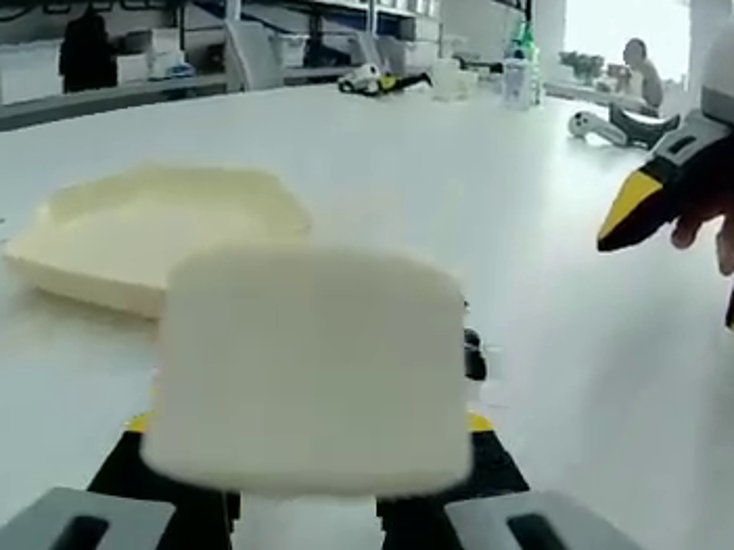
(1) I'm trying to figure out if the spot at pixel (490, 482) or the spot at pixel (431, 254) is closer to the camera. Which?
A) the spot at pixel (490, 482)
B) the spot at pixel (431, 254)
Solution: A
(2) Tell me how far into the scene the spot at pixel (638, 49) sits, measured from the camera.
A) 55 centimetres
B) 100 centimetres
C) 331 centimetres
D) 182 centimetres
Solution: C
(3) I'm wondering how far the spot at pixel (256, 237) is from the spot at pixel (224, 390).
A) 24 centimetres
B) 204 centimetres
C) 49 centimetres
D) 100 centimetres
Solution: A
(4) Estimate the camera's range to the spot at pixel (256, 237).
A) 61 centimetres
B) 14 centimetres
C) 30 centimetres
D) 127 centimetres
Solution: C
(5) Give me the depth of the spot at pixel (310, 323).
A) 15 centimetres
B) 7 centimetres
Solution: B
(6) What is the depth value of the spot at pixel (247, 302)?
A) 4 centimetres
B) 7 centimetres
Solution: B
